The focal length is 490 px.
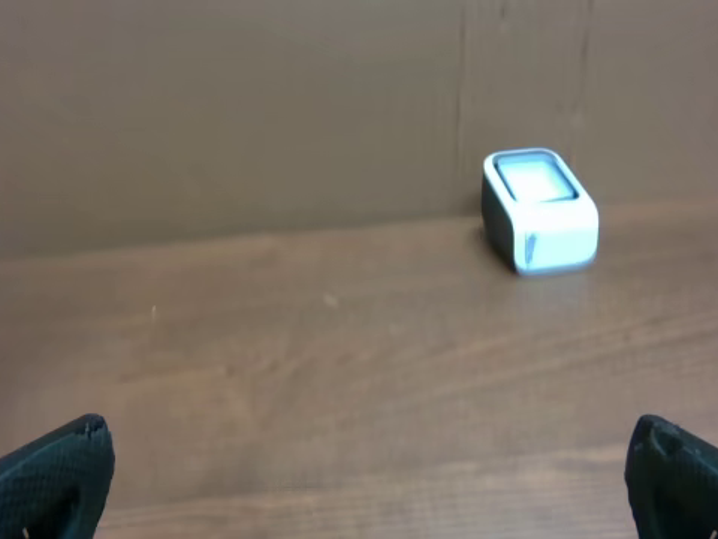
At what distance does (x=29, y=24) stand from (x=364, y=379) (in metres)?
0.51

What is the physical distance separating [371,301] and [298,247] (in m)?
0.15

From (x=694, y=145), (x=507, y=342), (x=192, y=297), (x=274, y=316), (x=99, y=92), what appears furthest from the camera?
(x=694, y=145)

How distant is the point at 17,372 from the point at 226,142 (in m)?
0.32

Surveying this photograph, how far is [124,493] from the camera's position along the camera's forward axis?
29.4cm

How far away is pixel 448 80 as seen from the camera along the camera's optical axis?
559 mm

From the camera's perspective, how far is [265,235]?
2.012 feet

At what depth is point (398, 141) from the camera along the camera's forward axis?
58.9 cm

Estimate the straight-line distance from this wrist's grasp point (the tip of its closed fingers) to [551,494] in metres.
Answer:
0.23

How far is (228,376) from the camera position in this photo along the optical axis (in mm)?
382

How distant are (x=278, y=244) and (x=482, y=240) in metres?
0.24

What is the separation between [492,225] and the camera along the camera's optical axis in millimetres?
530

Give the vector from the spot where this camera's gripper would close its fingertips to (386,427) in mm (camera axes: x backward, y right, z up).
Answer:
(-231, 19, -72)

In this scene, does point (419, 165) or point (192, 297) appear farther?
point (419, 165)

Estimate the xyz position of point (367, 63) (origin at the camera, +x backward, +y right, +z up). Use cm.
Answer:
(-54.6, 0.9, 23.1)

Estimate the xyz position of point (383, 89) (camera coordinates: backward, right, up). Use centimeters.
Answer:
(-56.0, 2.9, 20.8)

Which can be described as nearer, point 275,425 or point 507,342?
point 275,425

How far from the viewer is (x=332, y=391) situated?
1.178 ft

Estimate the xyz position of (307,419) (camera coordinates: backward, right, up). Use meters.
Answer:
(-0.337, -0.036, -0.104)

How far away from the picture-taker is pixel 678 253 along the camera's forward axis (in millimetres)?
507

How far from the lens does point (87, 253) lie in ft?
1.98

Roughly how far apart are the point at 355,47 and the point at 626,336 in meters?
0.40

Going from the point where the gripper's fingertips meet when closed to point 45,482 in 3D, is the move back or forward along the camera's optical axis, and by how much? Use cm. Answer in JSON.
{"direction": "back", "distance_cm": 2.0}

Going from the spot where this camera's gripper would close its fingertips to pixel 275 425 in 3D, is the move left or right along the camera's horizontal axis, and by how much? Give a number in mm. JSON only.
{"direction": "left", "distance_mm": 57}

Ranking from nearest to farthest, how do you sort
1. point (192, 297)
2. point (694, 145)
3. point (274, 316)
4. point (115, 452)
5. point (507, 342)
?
point (115, 452) → point (507, 342) → point (274, 316) → point (192, 297) → point (694, 145)

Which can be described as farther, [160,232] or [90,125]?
[160,232]

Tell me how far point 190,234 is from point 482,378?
42.9cm
